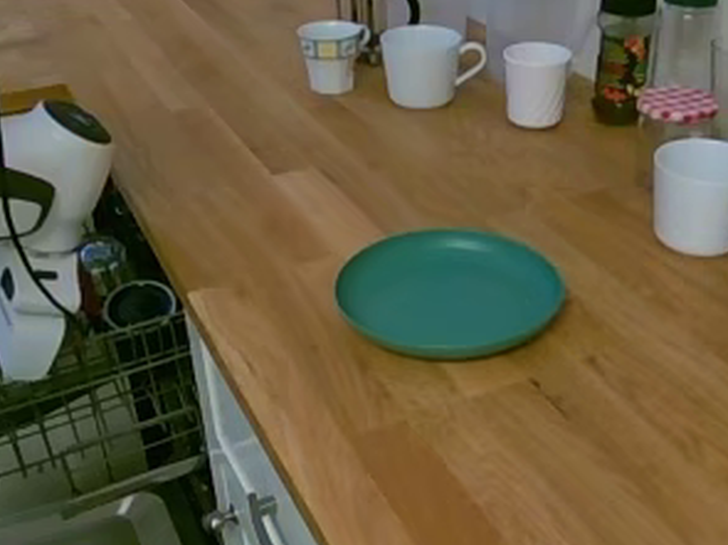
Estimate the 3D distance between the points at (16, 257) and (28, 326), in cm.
6.8
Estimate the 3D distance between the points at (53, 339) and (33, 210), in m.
0.141
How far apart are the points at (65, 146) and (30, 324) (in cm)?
17.8
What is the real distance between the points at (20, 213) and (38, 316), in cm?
11.9
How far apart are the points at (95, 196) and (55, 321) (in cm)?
13.0
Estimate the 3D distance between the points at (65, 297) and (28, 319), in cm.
3.9
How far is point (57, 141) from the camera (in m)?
0.865
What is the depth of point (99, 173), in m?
0.909
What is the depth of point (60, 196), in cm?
89.2
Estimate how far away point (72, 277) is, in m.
0.950
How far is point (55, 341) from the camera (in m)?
0.939
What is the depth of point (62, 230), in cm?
92.5
